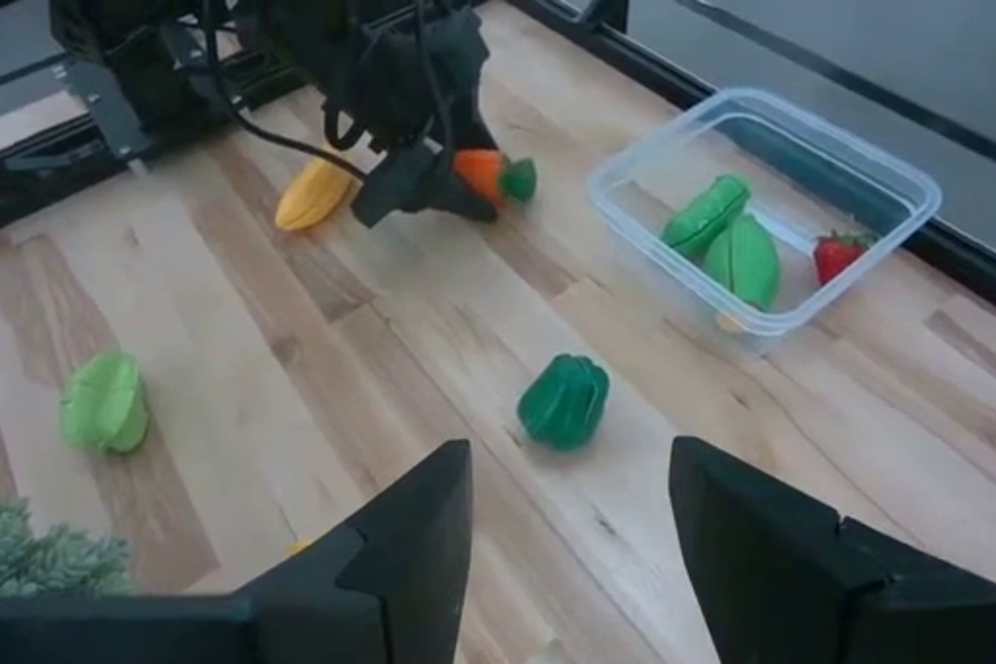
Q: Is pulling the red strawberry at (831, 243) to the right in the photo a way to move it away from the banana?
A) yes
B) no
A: A
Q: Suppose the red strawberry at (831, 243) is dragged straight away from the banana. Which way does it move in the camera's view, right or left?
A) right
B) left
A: A
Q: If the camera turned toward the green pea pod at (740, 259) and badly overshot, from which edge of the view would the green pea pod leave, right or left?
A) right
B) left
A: B
